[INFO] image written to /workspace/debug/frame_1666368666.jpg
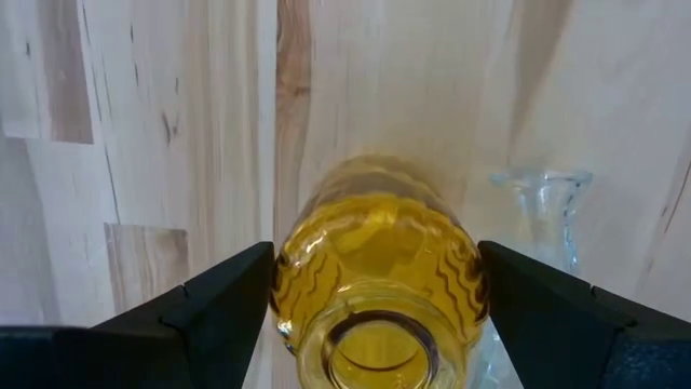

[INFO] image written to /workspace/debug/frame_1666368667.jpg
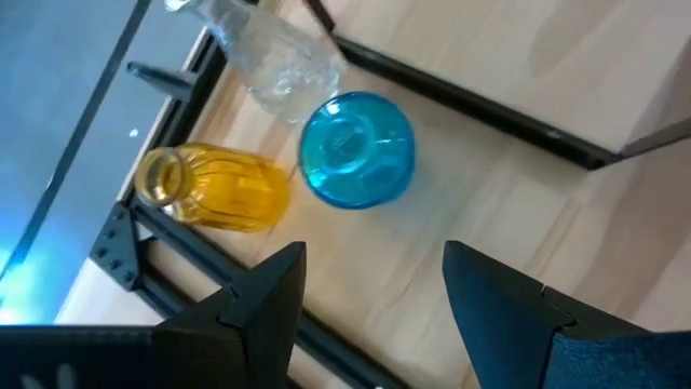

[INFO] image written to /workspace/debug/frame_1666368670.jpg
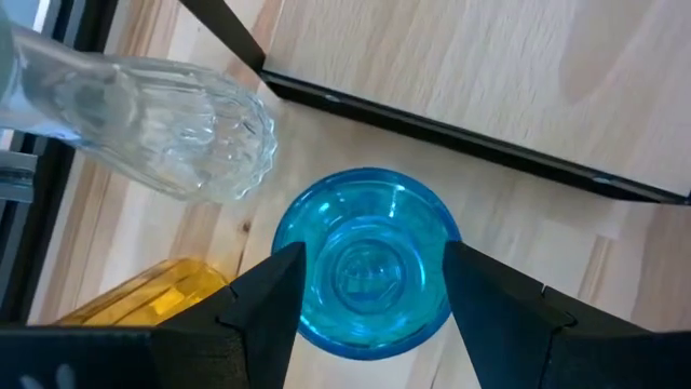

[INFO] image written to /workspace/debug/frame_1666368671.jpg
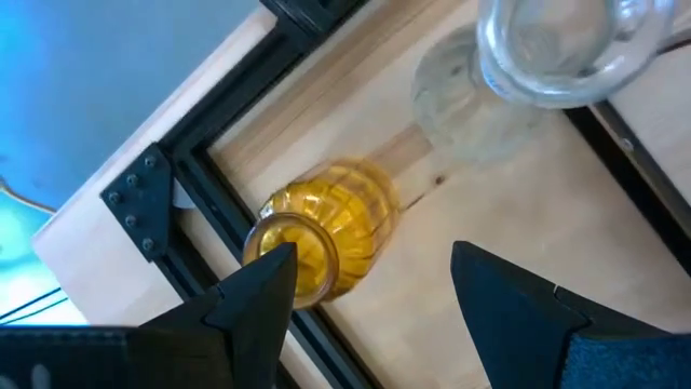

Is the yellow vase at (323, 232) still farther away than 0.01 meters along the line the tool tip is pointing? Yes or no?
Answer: yes
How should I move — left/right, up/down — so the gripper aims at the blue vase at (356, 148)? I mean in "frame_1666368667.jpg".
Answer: 0.006 meters to the left; 0.016 meters up
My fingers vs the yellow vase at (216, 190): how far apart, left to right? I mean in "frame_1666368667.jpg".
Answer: 0.094 meters to the left
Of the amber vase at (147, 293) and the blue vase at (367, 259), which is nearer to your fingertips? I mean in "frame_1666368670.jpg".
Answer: the blue vase
